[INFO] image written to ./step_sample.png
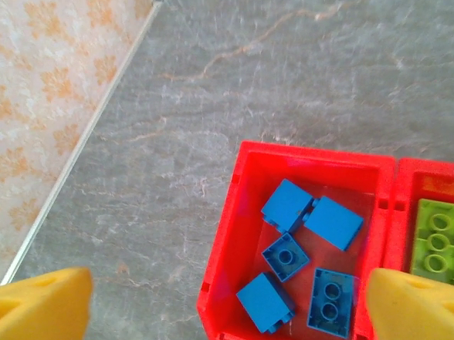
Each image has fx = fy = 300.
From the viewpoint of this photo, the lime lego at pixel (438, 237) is 22.7 centimeters away.
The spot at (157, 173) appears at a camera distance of 38.7 centimeters.
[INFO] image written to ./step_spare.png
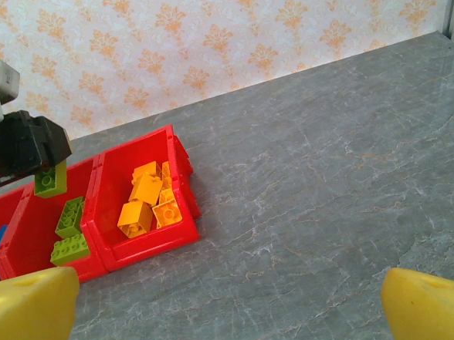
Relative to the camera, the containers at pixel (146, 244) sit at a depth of 36.0 centimeters.
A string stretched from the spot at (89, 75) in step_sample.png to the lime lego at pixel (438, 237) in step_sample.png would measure 53.8 centimeters.
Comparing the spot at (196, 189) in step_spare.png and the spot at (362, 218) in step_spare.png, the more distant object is the spot at (196, 189) in step_spare.png.
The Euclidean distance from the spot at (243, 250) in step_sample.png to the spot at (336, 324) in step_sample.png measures 9.5 centimeters.
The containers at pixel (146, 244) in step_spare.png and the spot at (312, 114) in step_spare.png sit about 31.9 centimeters from each other.
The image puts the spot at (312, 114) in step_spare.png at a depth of 48.5 centimeters.
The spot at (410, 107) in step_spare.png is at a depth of 42.6 centimeters.
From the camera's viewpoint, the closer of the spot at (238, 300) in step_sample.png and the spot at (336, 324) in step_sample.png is the spot at (336, 324) in step_sample.png.
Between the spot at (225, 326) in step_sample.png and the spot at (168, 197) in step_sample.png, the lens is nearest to the spot at (225, 326) in step_sample.png.
